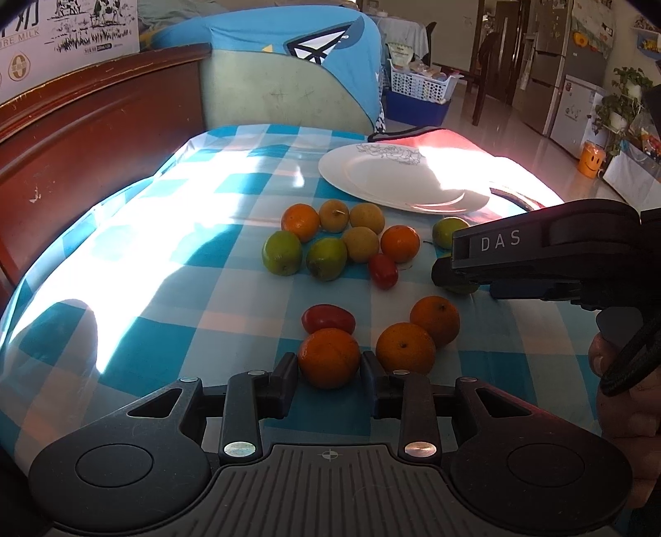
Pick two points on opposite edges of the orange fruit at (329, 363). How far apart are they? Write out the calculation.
Real span: about 3.0 cm
Opposite edges: (329, 328), (329, 388)
Span in the image = 388 - 328 = 60 px
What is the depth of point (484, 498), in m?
0.042
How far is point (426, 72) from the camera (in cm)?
142.0
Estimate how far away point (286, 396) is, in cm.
10.2
